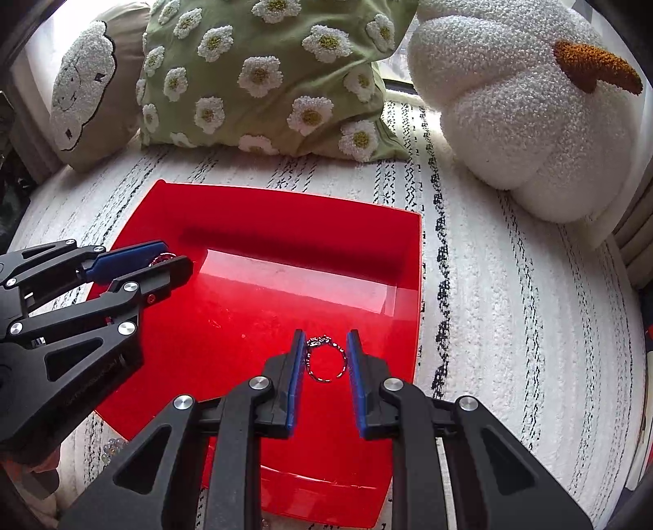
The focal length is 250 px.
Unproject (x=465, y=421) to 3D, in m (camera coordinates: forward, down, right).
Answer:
(0.054, 0.043, 0.040)

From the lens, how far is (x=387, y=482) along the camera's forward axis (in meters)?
0.082

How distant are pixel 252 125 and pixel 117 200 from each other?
216 millimetres

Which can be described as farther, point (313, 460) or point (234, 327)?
point (234, 327)

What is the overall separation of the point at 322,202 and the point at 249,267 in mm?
78

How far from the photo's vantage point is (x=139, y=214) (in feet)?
0.491

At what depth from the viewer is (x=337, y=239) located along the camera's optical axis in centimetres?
18.0

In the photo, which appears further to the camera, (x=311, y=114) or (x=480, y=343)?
(x=311, y=114)

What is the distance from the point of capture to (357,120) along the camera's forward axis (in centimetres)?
22.8

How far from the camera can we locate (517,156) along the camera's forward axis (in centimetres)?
16.8

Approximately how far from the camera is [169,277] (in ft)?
0.378

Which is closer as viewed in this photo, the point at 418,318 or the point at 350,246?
the point at 418,318

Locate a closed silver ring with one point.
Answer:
[327,359]

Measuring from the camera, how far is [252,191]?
0.161 metres

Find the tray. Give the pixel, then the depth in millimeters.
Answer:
(286, 228), 182 millimeters

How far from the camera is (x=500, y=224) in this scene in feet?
0.706

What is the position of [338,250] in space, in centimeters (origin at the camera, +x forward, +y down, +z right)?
(18.7, -1.6, 1.0)

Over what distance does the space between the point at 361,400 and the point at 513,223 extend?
26.4cm

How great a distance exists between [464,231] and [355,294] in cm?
12.6
